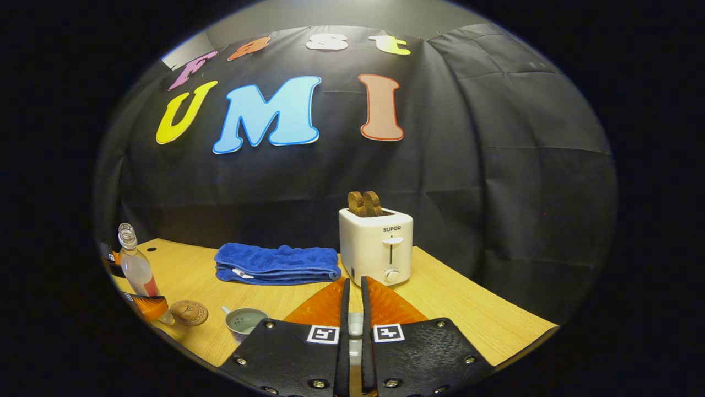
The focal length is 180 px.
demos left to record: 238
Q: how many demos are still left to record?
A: 238 demos
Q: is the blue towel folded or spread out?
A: folded up
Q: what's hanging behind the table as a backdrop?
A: a black cloth with colorful letters on it hangs behind the table.
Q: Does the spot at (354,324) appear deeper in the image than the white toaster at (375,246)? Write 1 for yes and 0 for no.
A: 0
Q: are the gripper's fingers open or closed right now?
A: the gripper looks closed or nearly closed, with its fingers right next to each other.
